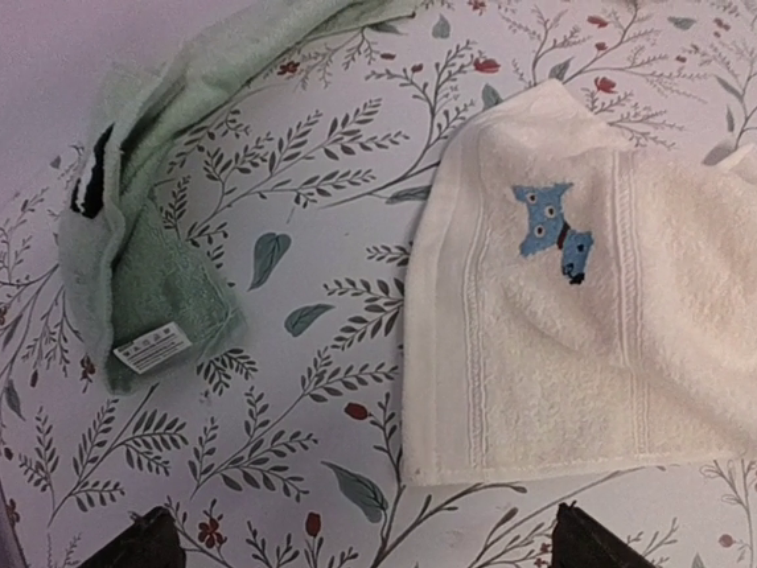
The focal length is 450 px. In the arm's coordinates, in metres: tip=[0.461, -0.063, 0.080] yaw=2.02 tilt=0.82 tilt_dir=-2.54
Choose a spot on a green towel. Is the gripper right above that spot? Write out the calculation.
Green towel: pixel (135, 280)
Spot straight below the gripper: (399, 512)
Offset right in the image ≈ -0.124 m
Offset up in the image ≈ 0.101 m
Image right, in the arm's axes = (cos(yaw), sin(yaw)) = (cos(2.02), sin(2.02)) = (-0.434, 0.901)
Image up, in the arm's axes = (-sin(yaw), cos(yaw)) = (-0.901, -0.434)
Move = offset right × image right + offset up × image up = -0.124 × (-0.434, 0.901) + 0.101 × (-0.901, -0.434) = (-0.037, -0.156) m
Goal = tip + move = (0.461, -0.063) + (-0.037, -0.156) = (0.424, -0.219) m
Length of the move = √((-0.037)² + (-0.156)²) = 0.160 m
Lined up (within 0.02 m)? 0.160 ≥ 0.02, so no
